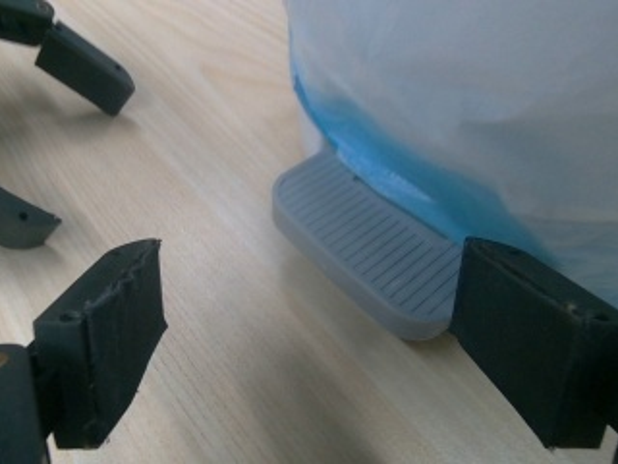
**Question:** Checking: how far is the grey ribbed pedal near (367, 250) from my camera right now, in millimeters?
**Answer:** 131

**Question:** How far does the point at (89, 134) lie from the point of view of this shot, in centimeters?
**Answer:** 19.1

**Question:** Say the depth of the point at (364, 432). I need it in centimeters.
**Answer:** 12.6

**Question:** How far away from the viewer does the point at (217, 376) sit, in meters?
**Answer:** 0.132

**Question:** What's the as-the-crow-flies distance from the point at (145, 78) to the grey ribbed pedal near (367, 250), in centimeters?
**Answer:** 16.4

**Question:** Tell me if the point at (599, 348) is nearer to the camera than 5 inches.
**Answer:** Yes

